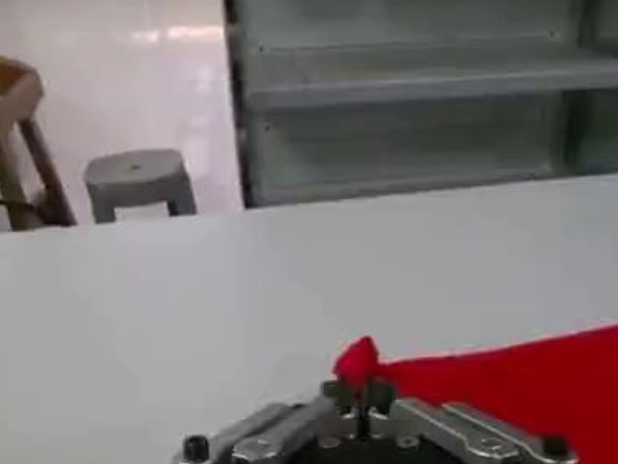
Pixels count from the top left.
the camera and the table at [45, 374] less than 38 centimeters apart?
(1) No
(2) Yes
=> (2)
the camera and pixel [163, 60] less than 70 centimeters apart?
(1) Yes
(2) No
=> (2)
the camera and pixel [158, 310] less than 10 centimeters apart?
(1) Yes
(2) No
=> (2)
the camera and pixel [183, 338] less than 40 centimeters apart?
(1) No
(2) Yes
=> (2)
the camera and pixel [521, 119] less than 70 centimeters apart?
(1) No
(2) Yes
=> (1)
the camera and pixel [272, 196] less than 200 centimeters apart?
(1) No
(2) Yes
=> (2)
